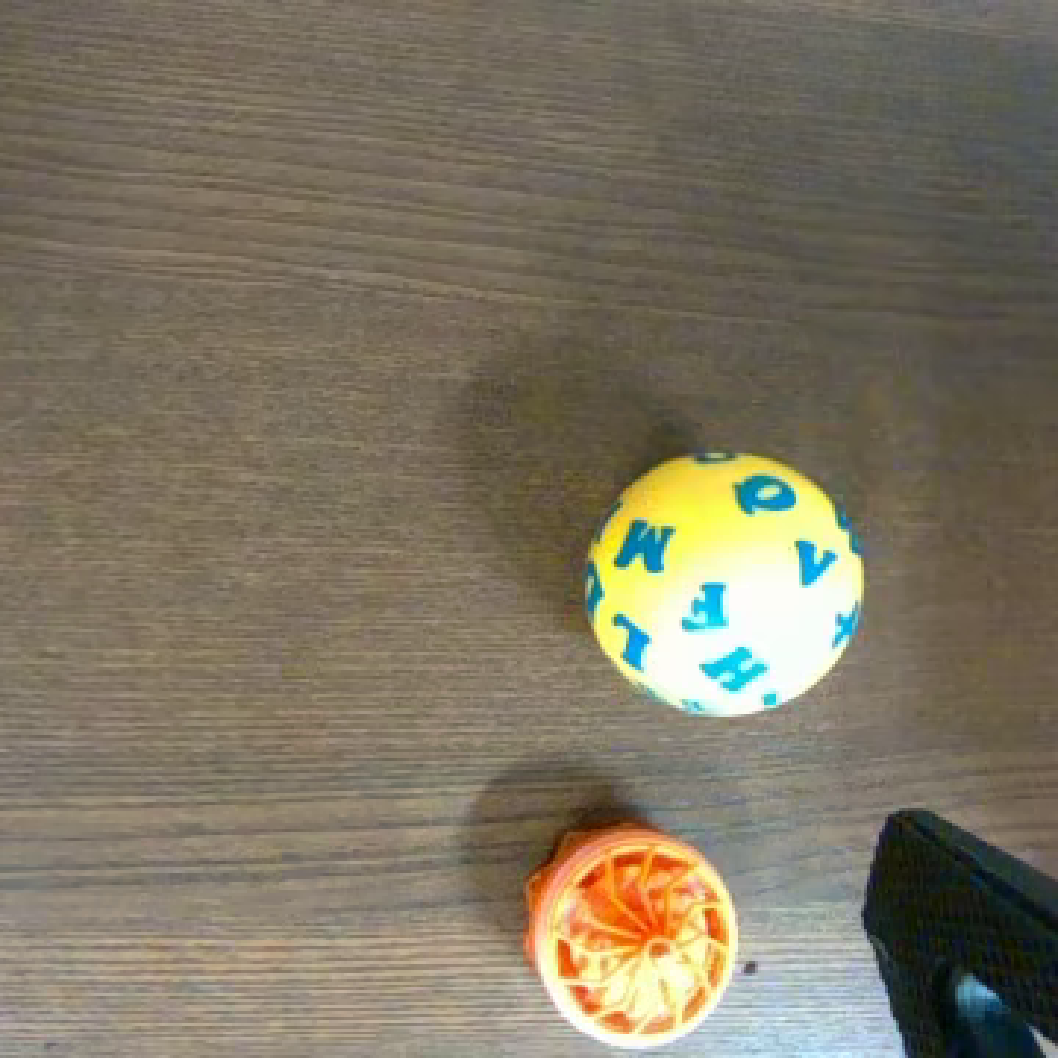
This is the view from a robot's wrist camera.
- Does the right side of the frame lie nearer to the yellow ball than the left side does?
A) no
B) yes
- B
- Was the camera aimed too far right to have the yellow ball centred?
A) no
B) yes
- A
